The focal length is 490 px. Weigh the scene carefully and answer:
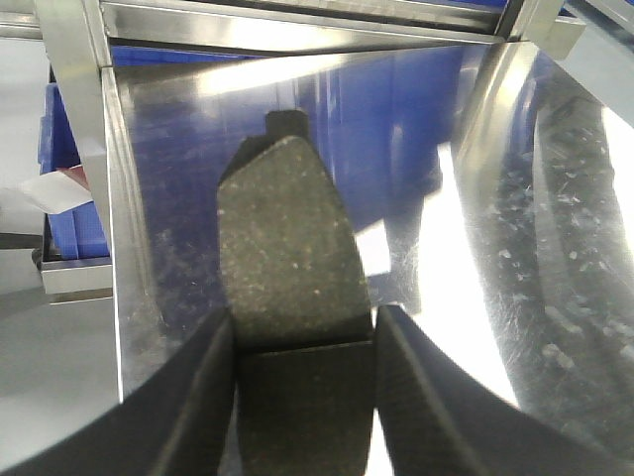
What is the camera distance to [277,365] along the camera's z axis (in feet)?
0.369

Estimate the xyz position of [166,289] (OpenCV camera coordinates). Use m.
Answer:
(-0.107, 0.056, 0.379)

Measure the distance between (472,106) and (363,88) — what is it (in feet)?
0.442

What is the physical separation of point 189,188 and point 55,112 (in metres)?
0.882

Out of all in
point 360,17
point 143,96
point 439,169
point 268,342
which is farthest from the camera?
point 360,17

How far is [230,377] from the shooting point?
107 mm

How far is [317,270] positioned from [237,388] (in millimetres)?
33

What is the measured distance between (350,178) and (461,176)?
0.118m

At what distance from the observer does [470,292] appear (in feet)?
1.336

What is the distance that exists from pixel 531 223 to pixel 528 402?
0.183m

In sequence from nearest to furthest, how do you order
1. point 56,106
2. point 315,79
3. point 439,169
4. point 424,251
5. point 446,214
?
point 424,251
point 446,214
point 439,169
point 315,79
point 56,106

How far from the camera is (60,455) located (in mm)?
68

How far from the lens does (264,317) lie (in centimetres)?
11.1

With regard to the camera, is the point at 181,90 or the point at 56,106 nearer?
the point at 181,90

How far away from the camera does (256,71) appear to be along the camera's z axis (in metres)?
0.606

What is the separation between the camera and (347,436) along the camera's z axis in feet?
0.403

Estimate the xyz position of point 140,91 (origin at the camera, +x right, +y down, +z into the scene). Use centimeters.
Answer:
(-18.6, -14.0, 55.3)

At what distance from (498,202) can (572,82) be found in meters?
0.281

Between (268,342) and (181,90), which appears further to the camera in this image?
(181,90)

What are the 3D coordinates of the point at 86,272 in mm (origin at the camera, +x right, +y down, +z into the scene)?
(-470, 120, 1058)

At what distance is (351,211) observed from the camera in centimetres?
45.9

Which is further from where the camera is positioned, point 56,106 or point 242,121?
point 56,106

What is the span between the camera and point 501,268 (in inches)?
16.84
